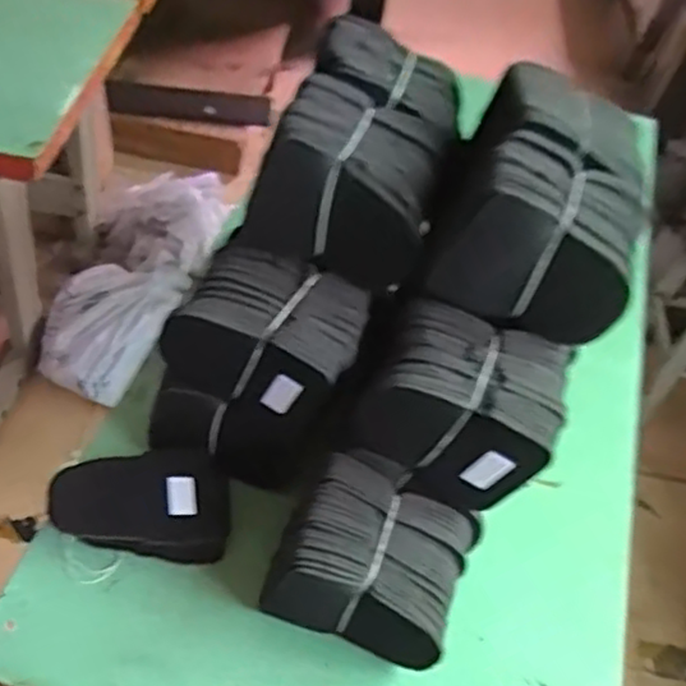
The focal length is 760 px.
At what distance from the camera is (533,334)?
2.228ft

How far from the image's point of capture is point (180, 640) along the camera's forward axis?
599mm

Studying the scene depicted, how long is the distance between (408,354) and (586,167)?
214mm

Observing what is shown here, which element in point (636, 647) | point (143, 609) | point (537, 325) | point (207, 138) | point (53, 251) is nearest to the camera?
point (143, 609)

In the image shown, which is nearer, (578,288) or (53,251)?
(578,288)

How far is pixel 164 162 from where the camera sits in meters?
2.29

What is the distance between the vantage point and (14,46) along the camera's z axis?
1299 mm

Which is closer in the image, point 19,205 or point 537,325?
point 537,325

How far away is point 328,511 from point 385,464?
0.242ft

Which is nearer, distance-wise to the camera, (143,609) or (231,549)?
(143,609)

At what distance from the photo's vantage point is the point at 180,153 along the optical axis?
2.29 meters

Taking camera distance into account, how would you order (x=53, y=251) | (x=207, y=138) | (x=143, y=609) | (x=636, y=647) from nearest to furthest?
(x=143, y=609), (x=636, y=647), (x=53, y=251), (x=207, y=138)

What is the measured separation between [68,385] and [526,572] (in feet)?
3.85

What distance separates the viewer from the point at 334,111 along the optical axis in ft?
2.23

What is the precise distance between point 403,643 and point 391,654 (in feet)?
0.05

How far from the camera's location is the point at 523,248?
0.64m

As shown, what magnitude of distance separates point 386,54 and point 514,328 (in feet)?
0.92

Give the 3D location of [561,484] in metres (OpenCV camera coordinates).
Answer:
(0.213, 0.146, 0.800)

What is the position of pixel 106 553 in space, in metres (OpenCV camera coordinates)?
(-0.211, 0.187, 0.637)

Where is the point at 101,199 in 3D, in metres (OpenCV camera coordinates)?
(-0.635, -0.368, 2.003)

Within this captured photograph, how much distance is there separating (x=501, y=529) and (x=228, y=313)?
33.9 cm

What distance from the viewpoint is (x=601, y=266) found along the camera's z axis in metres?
0.64

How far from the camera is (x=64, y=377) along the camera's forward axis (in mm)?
1588
